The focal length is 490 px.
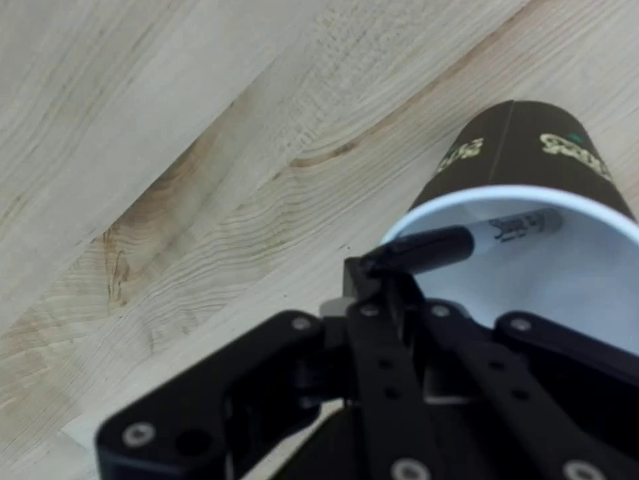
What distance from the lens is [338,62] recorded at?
0.23 metres

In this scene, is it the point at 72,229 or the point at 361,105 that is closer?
the point at 361,105

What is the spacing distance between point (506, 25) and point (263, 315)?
0.20 meters

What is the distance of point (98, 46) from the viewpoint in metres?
0.24

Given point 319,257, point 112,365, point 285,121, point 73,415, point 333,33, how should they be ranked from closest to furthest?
point 333,33 < point 285,121 < point 319,257 < point 112,365 < point 73,415

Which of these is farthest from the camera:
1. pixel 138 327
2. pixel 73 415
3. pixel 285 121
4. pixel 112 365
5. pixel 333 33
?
pixel 73 415

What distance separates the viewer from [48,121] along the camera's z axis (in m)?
0.26

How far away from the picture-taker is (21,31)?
0.784 ft

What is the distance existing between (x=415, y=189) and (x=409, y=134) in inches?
1.18

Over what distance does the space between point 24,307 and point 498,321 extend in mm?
326

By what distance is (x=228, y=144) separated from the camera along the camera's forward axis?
25.7 cm

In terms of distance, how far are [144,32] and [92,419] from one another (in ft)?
0.99

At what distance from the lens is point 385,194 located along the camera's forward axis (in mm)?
261

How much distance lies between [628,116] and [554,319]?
0.11 m

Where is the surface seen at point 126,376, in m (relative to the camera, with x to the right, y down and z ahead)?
(-0.143, 0.101, 0.352)

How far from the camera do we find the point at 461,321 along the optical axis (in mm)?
126

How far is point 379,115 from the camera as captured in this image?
0.792ft

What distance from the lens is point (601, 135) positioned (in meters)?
0.24

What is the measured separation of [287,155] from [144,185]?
0.09 meters

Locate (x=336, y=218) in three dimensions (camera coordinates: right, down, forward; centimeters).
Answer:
(0.9, -1.2, 27.1)

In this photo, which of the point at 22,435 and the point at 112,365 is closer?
the point at 112,365

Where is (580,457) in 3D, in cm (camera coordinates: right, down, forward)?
(3.8, 3.2, 7.5)

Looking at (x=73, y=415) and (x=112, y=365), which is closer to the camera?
(x=112, y=365)
